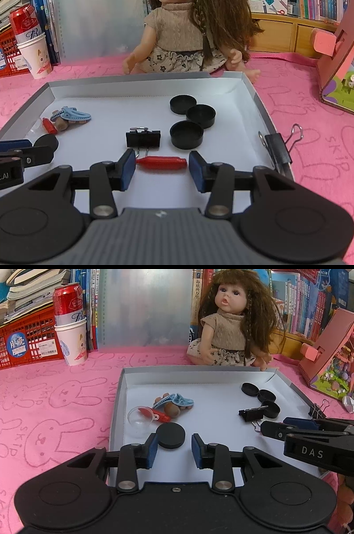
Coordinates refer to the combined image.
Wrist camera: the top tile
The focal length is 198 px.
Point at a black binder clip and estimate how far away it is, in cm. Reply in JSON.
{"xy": [143, 138], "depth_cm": 19.2}
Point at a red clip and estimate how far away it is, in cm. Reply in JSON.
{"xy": [161, 163], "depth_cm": 16.8}
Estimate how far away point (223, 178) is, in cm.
7.7
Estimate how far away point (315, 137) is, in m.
0.178
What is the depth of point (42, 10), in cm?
38.0
